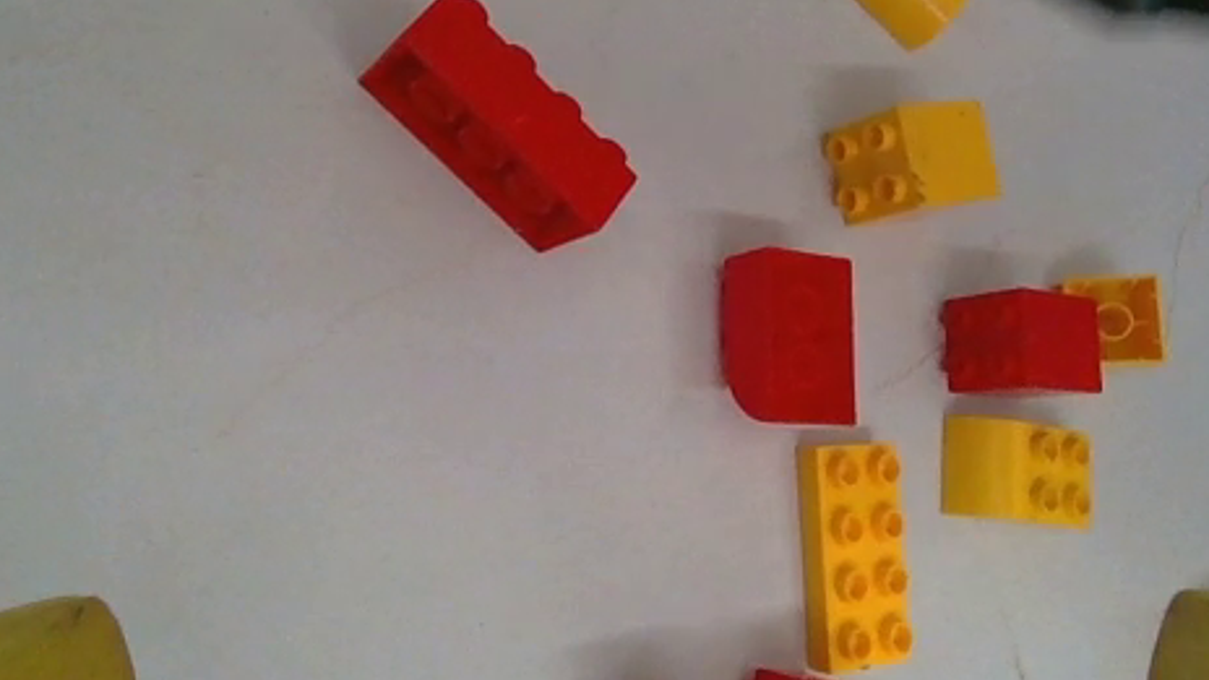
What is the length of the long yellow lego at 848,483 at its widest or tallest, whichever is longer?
6.1 centimetres
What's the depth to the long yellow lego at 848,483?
29.7 centimetres
